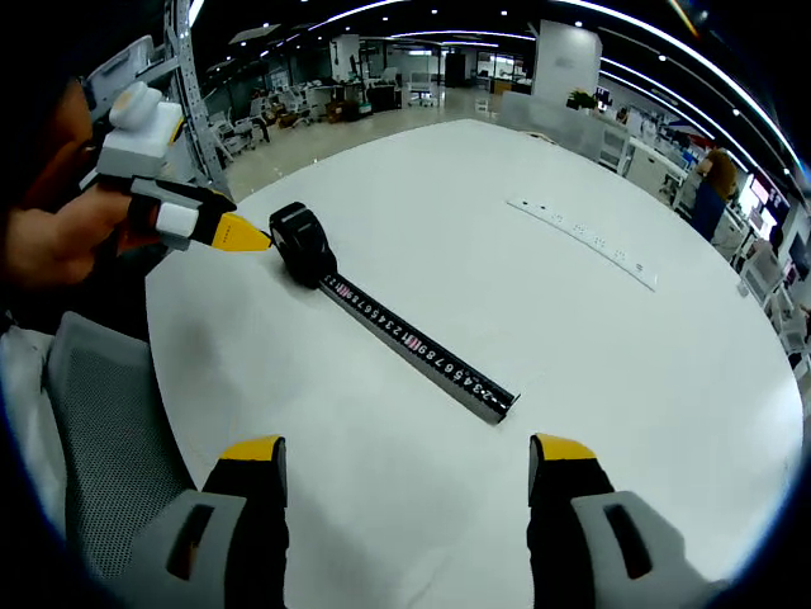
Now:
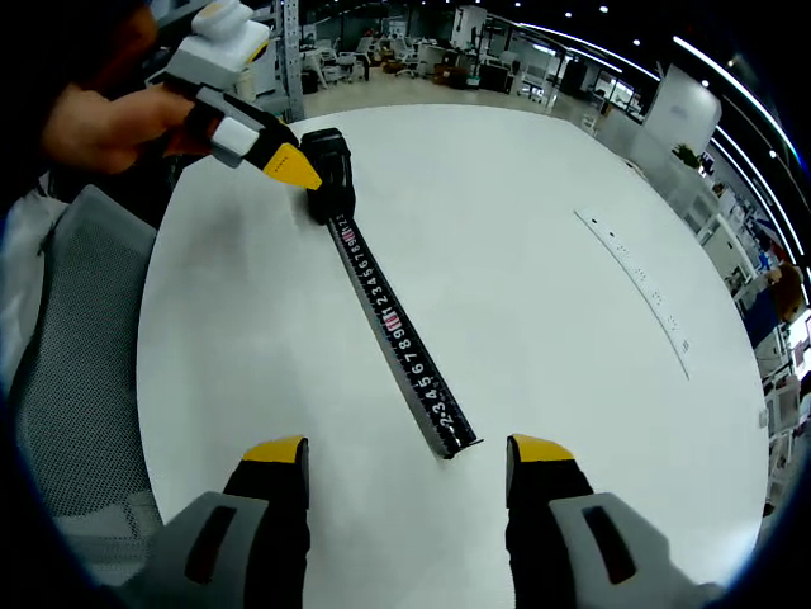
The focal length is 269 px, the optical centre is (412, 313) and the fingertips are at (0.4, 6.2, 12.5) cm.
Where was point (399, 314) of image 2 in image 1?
[415, 334]
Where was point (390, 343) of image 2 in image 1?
[420, 358]
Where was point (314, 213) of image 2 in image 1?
[302, 281]
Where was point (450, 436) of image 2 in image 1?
[495, 405]
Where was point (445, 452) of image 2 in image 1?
[498, 416]
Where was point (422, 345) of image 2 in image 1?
[444, 349]
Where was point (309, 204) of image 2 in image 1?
[291, 273]
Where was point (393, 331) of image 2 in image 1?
[417, 349]
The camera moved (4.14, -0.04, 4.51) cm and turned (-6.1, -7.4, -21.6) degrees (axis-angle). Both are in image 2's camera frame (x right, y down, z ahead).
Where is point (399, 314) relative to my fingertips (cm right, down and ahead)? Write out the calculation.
Match in image 1: (415, 334)
Lens distortion: small
Corrected for the turn = (415, 334) rotated by (6.1, 7.4, 21.6) degrees = (446, 312)
Disparity in x = 446 - 399 = 47 px
Pixels from centre = 446 - 412 = 34 px
Depth = (focal length × move right - pixels from centre × move ahead) / disparity = (269 × 4.14 - 34 × 4.51) / 47 = (1113.66 - 153.34) / 47 = 960.32 / 47 = 20.4 cm
Right of the camera = (x - centre x) × depth / focal length = (399 - 412) × 20.4 / 269 = -1.0 cm
Down from the camera = (y - centre y) × depth / focal length = (314 - 313) × 20.4 / 269 = 0.1 cm
From the fingertips = (right, down, depth) - fingertips = (-1.0, 0.1, 20.4) - (0.4, 6.2, 12.5) = (-1.4, -6.1, 7.9) cm
Is that point where the fingertips would close? no
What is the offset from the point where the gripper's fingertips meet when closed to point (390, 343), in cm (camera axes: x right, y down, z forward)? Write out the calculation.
Match in image 1: (420, 358)
Lens distortion: small
Corrected for the turn = (420, 358) rotated by (6.1, 7.4, 21.6) degrees = (442, 336)
Disparity in x = 442 - 390 = 52 px
Pixels from centre = 442 - 412 = 30 px
Depth = (focal length × move right - pixels from centre × move ahead) / disparity = (269 × 4.14 - 30 × 4.51) / 52 = (1113.66 - 135.3) / 52 = 978.36 / 52 = 18.8 cm
Right of the camera = (x - centre x) × depth / focal length = (390 - 412) × 18.8 / 269 = -1.5 cm
Down from the camera = (y - centre y) × depth / focal length = (343 - 313) × 18.8 / 269 = 2.1 cm
From the fingertips = (right, down, depth) - fingertips = (-1.5, 2.1, 18.8) - (0.4, 6.2, 12.5) = (-1.9, -4.1, 6.3) cm
Is that point where the fingertips would close? no
